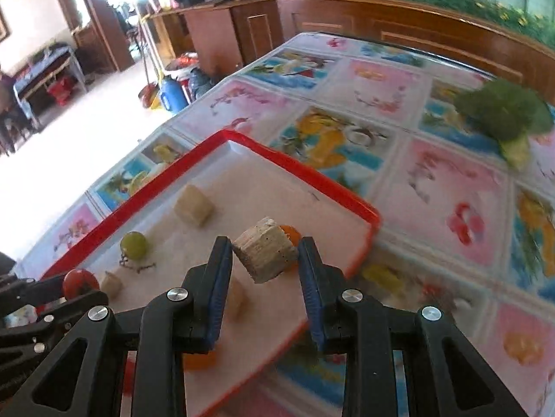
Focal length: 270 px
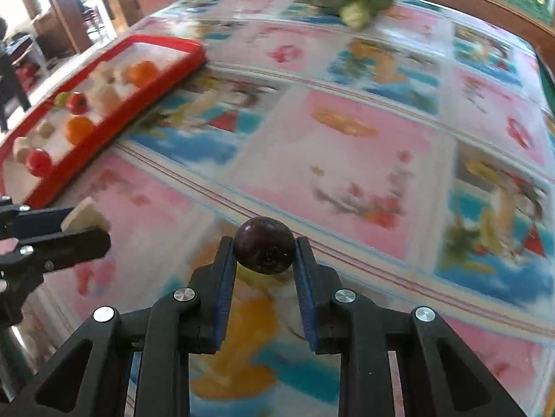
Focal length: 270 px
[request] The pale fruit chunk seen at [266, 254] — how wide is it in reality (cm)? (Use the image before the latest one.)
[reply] 2.3 centimetres.
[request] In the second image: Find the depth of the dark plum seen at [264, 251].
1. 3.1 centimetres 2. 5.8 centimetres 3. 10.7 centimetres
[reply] 3. 10.7 centimetres
